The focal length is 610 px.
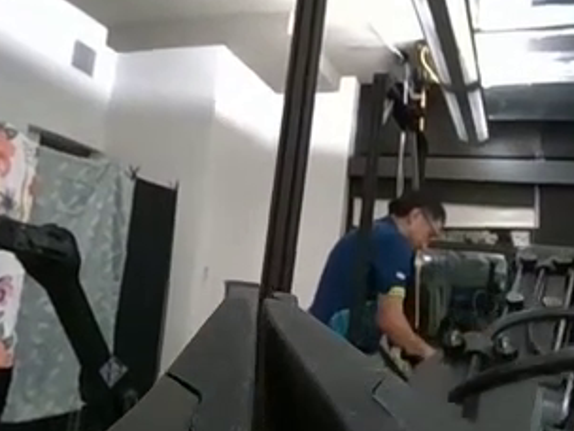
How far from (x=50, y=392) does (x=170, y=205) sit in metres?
1.636

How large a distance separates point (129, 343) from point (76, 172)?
1.247 m

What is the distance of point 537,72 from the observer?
12.152 ft

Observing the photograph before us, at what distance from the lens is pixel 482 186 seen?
434.6cm

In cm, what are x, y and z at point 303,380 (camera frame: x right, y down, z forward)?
(0.2, 2.0, 7.6)

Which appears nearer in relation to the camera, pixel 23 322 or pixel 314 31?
pixel 314 31

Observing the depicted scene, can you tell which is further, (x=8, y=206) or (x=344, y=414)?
(x=8, y=206)

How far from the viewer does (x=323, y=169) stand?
15.686 feet

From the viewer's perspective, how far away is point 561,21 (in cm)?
309.1

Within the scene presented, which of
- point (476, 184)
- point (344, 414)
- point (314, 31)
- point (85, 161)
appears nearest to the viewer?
point (344, 414)

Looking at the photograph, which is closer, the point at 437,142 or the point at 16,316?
the point at 16,316

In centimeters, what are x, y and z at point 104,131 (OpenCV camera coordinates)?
(-146.8, -67.4, 478.9)

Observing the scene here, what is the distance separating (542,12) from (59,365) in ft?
10.352

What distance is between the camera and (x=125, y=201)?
400.3cm

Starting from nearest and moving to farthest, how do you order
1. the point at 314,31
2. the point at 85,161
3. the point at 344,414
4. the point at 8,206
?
1. the point at 344,414
2. the point at 314,31
3. the point at 8,206
4. the point at 85,161

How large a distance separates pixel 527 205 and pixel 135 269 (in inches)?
104.07

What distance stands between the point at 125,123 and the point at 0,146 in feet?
6.225

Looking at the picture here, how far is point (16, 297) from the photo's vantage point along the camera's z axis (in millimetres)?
3136

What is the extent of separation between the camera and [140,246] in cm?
417.1

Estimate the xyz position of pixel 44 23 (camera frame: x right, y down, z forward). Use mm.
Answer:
(-1708, -1350, 4138)

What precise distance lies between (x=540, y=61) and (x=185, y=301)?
271.7cm

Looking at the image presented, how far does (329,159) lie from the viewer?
15.708 feet

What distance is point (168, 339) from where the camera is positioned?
4406mm
